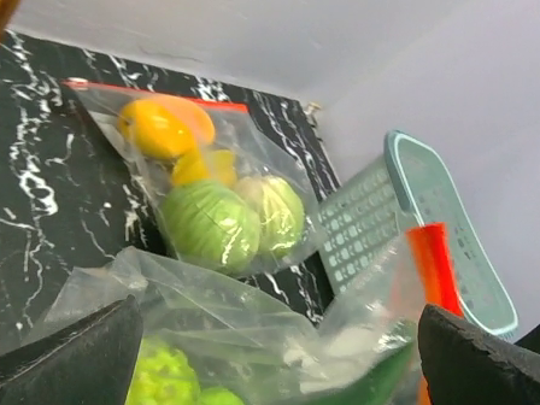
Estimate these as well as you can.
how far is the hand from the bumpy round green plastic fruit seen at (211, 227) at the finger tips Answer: That's about 278 mm.
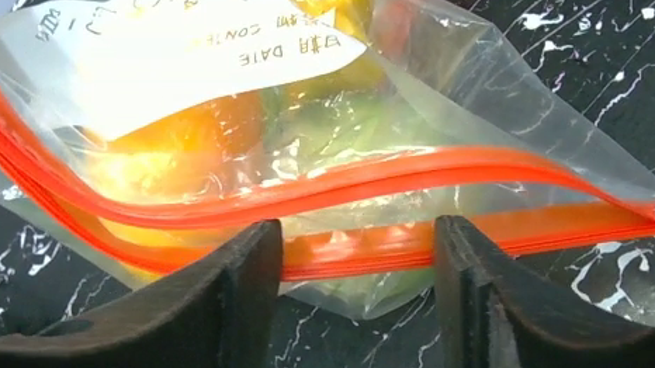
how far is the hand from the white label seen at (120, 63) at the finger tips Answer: That's about 85 mm.
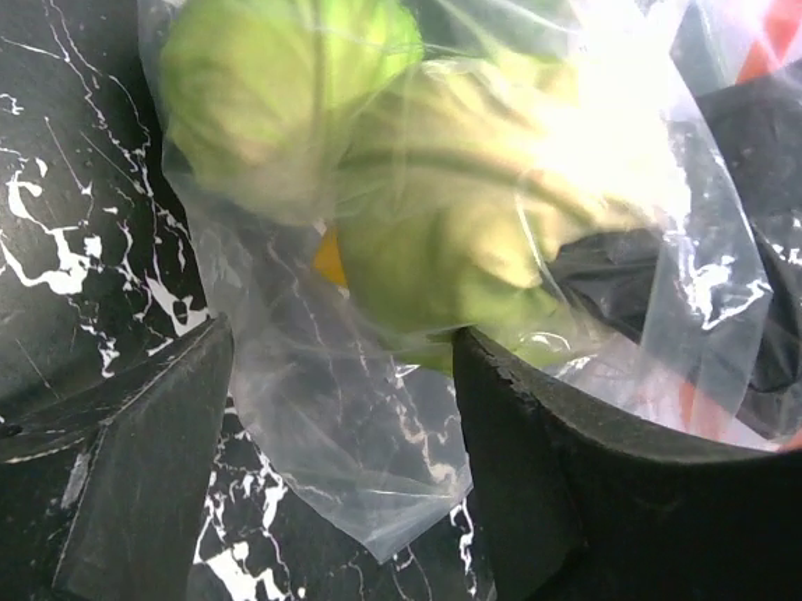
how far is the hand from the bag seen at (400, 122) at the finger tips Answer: That's about 59 mm.
